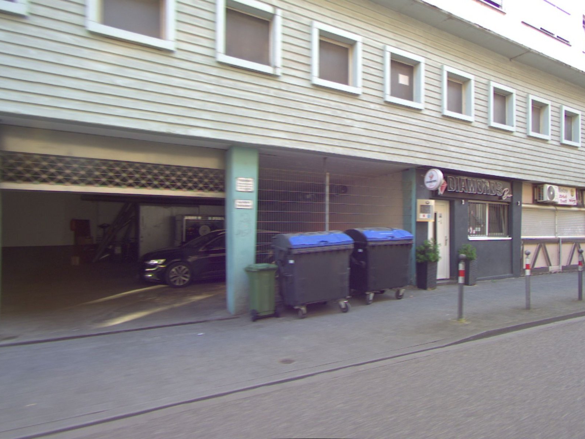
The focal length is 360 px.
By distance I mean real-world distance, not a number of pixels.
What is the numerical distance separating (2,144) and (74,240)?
10707mm

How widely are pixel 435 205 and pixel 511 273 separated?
369 cm

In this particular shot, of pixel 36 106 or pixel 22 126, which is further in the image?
pixel 22 126

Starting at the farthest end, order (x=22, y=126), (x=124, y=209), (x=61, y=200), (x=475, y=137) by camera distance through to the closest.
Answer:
(x=124, y=209) > (x=61, y=200) > (x=475, y=137) > (x=22, y=126)

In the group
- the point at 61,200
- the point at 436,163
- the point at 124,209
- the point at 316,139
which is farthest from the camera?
the point at 124,209

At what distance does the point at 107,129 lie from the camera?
613 centimetres

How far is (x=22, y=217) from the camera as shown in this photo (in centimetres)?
1420

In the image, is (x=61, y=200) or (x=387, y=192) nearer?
(x=387, y=192)

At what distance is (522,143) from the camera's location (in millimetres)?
10486

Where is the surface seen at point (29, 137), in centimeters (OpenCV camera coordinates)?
(-400, -120, 580)

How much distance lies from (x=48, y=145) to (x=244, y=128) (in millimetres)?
3053

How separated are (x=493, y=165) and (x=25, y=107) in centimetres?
1043

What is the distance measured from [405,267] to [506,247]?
5420 millimetres

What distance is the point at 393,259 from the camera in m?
7.24

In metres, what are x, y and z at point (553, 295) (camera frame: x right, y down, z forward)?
(5.64, 1.58, 7.41)

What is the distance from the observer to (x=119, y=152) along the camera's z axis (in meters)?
6.31

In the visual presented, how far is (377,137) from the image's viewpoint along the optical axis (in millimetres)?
7886

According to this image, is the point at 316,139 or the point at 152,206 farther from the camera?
the point at 152,206

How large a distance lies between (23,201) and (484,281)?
633 inches

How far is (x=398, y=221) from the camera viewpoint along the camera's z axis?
9428 millimetres

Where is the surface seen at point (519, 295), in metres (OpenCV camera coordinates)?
(4.93, 1.58, 7.47)

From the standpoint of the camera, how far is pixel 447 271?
962cm

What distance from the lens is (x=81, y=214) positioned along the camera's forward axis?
1568cm
